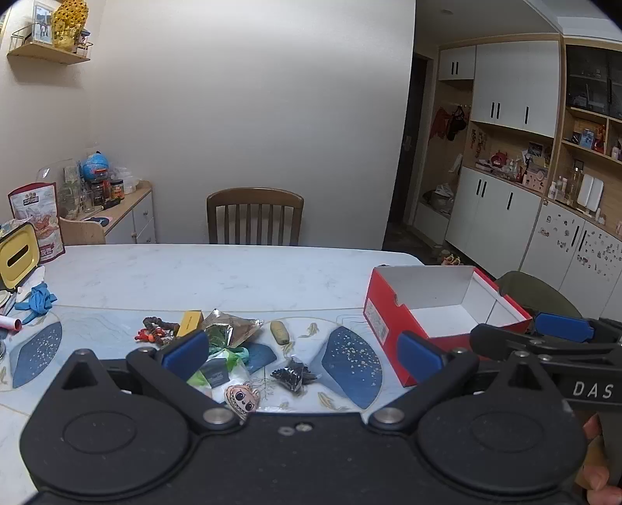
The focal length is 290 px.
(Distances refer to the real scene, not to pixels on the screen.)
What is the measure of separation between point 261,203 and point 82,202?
82.3cm

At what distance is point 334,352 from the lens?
0.487 metres

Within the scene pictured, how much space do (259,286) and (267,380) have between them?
26.8 cm

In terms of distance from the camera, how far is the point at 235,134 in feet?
4.105

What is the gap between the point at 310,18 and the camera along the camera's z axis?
102.0 centimetres

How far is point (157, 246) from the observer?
0.766 meters

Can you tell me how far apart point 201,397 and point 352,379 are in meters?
0.409

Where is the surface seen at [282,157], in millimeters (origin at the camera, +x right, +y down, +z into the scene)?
(-115, -525, 1351)

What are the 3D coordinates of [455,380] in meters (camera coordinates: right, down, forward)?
(0.044, 0.034, 0.073)

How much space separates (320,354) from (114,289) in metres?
0.478

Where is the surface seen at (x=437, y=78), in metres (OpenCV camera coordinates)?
(1.485, -2.093, 2.514)

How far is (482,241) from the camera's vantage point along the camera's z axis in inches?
87.76

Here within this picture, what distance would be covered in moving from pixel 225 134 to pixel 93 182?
0.659m

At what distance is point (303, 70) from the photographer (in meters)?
1.159

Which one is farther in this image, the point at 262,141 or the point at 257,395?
the point at 262,141

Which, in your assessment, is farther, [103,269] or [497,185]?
[497,185]

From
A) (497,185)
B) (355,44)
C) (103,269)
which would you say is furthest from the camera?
(497,185)

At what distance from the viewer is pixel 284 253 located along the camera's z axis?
2.626 feet

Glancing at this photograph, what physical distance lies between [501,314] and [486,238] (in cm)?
205.8

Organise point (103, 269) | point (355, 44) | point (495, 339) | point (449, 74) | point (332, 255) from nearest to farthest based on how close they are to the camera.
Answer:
point (495, 339)
point (103, 269)
point (332, 255)
point (355, 44)
point (449, 74)

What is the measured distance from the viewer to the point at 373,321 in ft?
1.787

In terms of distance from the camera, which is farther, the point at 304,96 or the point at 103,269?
the point at 304,96

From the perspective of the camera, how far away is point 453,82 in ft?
7.807
